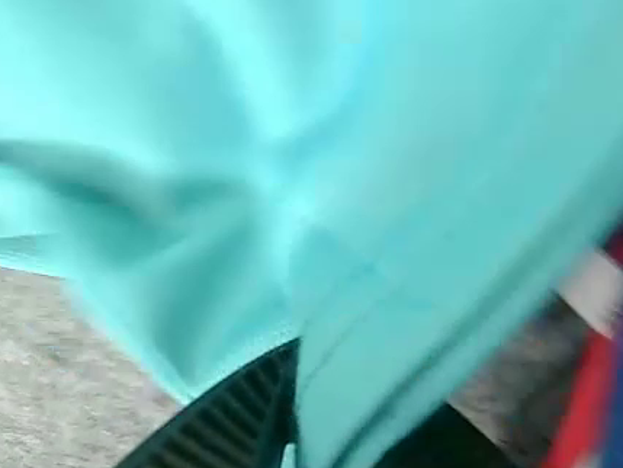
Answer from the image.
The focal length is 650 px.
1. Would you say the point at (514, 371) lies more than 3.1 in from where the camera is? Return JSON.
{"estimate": true}
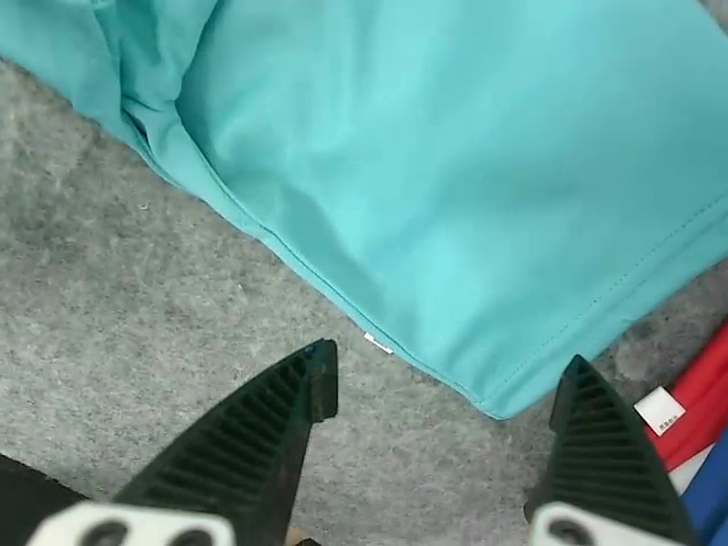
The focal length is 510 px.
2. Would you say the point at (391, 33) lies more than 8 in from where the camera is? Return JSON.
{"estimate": false}
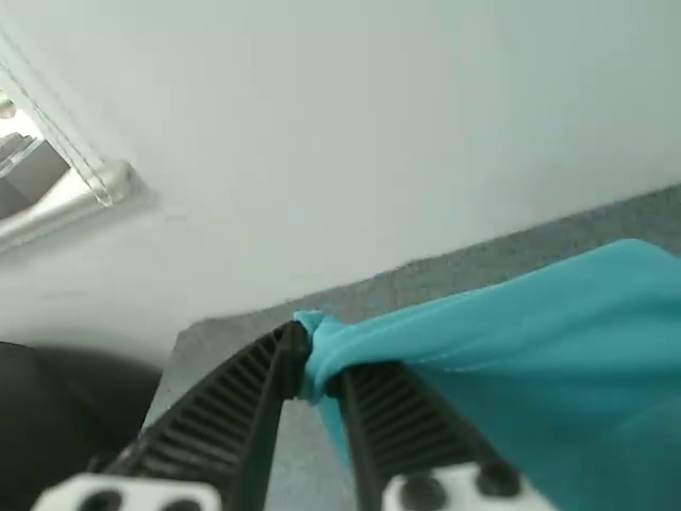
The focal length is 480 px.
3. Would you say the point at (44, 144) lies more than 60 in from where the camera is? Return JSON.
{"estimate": false}
